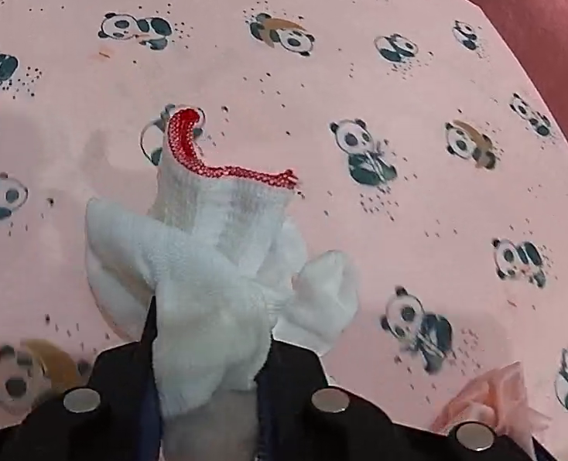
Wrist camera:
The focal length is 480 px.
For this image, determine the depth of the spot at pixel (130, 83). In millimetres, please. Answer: about 190 millimetres
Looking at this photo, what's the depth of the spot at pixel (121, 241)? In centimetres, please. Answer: about 10.6 centimetres
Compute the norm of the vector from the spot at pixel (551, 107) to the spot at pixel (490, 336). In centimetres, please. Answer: about 29.0 centimetres
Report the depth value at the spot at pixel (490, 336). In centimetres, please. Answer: about 19.0 centimetres
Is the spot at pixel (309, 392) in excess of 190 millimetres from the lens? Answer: no
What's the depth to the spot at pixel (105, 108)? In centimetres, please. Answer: about 18.1 centimetres
